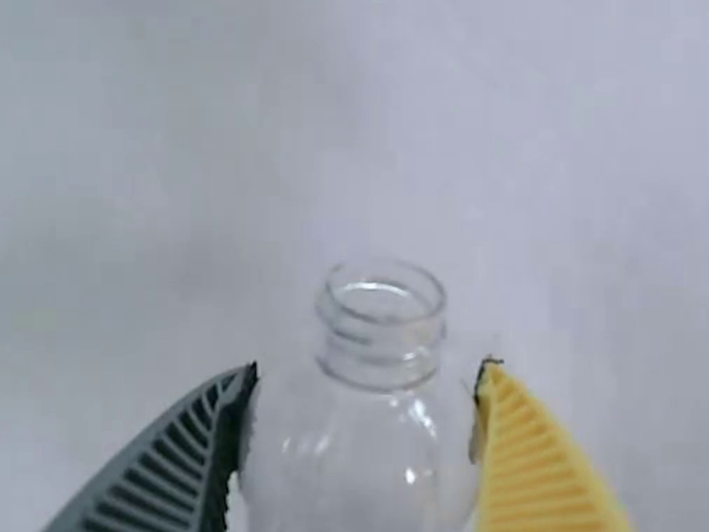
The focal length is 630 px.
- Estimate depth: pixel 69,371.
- approximately 23.0cm
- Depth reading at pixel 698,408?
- approximately 21.6cm
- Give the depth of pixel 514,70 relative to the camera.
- approximately 21.4cm
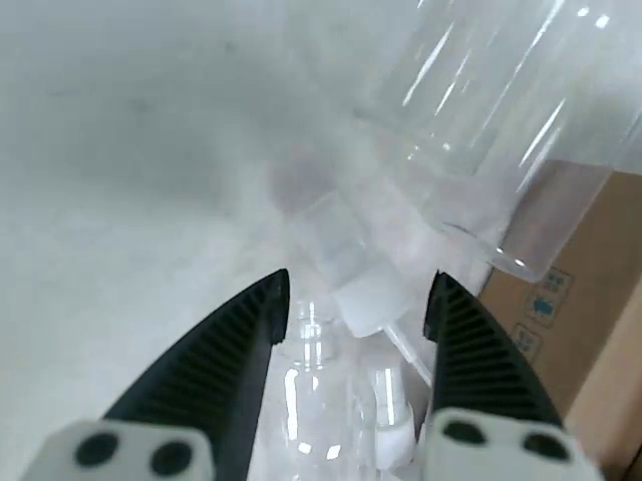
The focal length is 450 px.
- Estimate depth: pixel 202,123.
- approximately 14.6cm
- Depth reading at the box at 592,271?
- approximately 17.8cm
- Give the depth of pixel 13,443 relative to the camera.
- approximately 15.4cm
